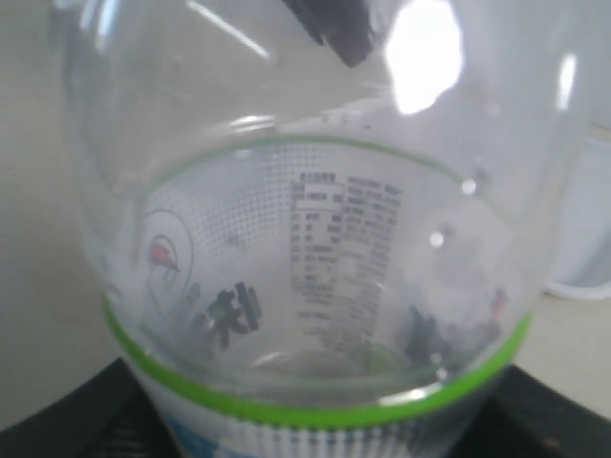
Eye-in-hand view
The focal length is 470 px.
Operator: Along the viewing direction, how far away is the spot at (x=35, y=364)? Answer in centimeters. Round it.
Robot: 21 centimeters
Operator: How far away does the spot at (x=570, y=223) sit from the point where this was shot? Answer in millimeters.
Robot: 287 millimeters
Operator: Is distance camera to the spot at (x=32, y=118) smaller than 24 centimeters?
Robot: nope
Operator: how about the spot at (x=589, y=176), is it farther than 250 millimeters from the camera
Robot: yep
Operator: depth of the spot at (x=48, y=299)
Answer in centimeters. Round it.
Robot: 24 centimeters
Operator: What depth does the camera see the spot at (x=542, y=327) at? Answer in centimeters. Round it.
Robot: 23 centimeters
